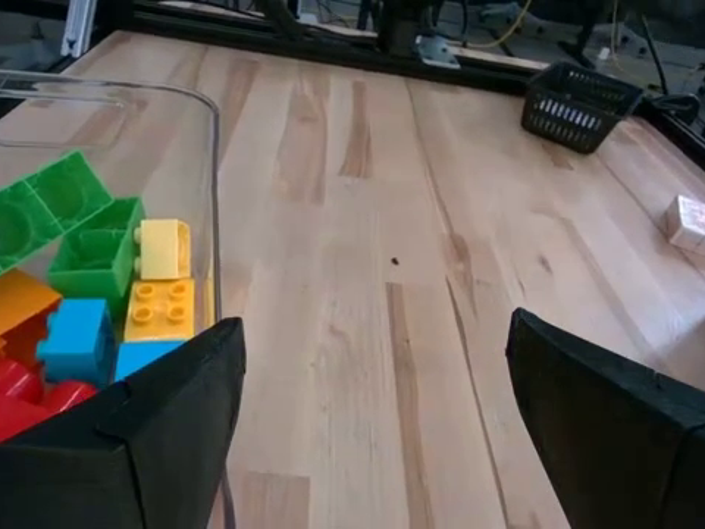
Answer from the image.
The distance from the black basket located at [577, 102] to the point at [420, 418] is 42.7 cm.
Measured point to point, the point at [372, 443] and the point at [683, 266] are 32.4 cm apart.
Between the black basket located at [577, 102] and the point at [683, 266], the one lying at greater depth is the black basket located at [577, 102].
Taking depth into account, the point at [622, 56] and the point at [219, 175] are 470.4 cm apart.
Along the camera's viewing axis, the point at [219, 175] is 38.6 cm out.
Along the camera's viewing axis, the point at [629, 247] is 41.0 cm out.
